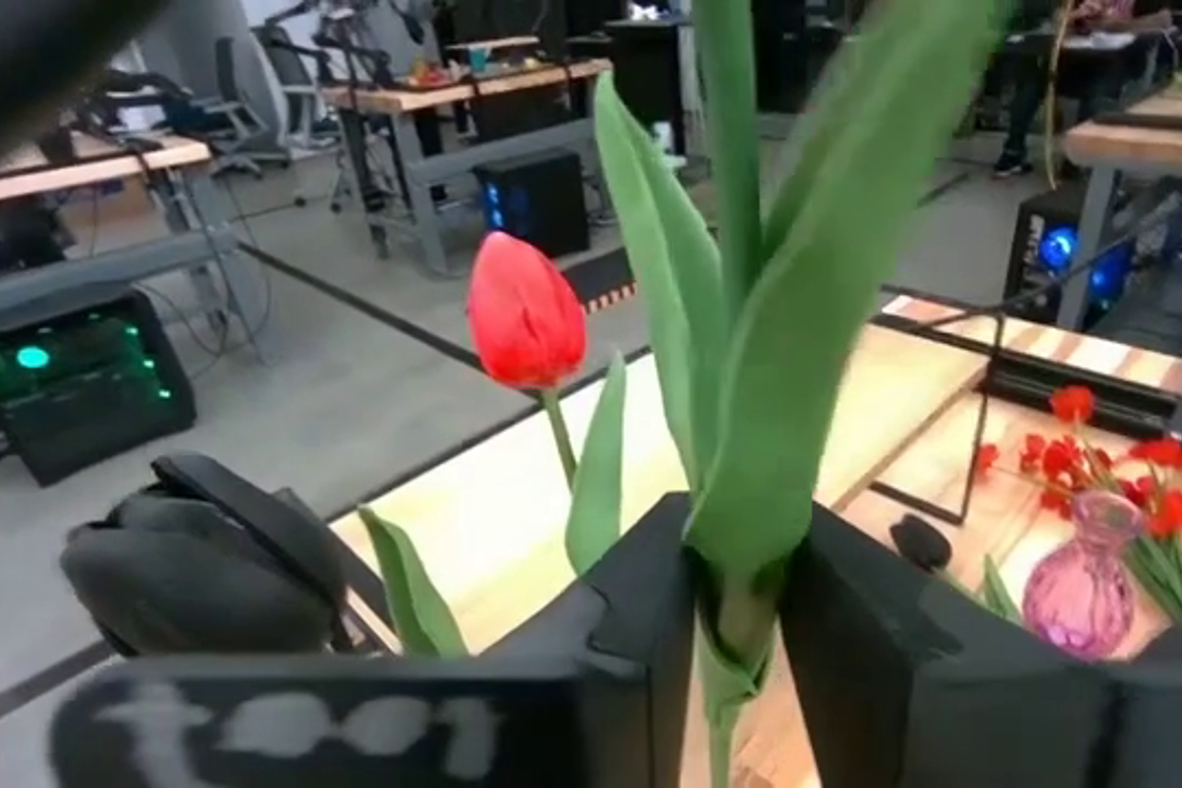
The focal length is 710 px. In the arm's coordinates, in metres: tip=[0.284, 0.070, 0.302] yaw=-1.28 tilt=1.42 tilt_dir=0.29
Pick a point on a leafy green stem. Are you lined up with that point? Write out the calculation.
Leafy green stem: at (738, 550)
Going straight down, the gripper lands: below the picture
Gap right in the picture ≈ -0.002 m
Gap up in the picture ≈ -0.016 m (measured parallel to the ground, though from here the point appears above the landing spot)
Picture right, in the arm's axes = (cos(yaw), sin(yaw)) = (cos(-1.28), sin(-1.28)) = (0.287, -0.958)
Picture up, in the arm's axes = (-sin(yaw), cos(yaw)) = (0.958, 0.287)
Move = gap right × picture right + gap up × picture up = -0.002 × (0.287, -0.958) + (-0.016) × (0.958, 0.287) = (-0.016, -0.003) m
Target = tip + move = (0.284, 0.070) + (-0.016, -0.003) = (0.268, 0.067) m
Length of the move = √((-0.016)² + (-0.003)²) = 0.016 m
Lined up (within 0.02 m)? 0.016 < 0.02, so yes
